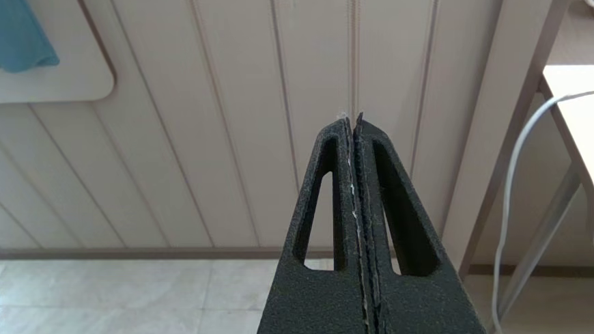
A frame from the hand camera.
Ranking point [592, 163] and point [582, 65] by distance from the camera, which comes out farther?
point [582, 65]
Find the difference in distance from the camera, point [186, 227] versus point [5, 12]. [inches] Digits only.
17.6
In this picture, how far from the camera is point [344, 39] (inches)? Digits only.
26.8
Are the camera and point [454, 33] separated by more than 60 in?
No
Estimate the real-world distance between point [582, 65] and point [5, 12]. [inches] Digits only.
29.8
